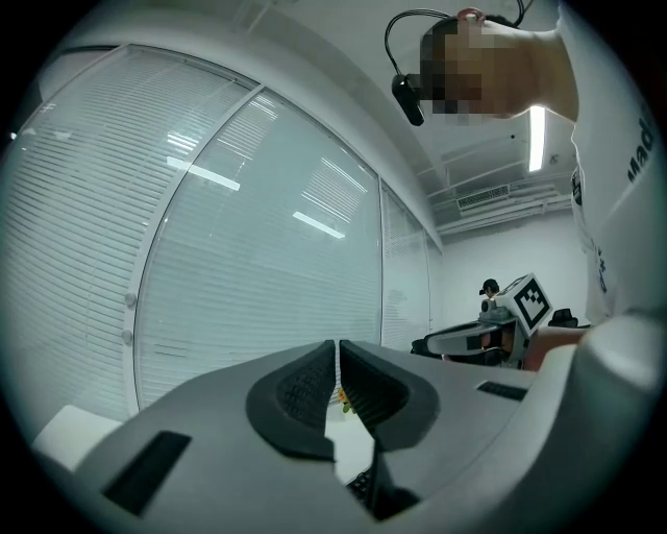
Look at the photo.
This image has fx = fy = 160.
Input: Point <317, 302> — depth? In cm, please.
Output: 64.9 centimeters
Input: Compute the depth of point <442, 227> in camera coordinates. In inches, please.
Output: 91.5 inches
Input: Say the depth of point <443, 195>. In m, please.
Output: 2.191 meters
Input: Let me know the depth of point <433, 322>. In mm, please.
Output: 1654 millimeters
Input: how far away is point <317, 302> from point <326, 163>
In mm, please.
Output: 762 millimeters
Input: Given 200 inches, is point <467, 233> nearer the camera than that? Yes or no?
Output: yes
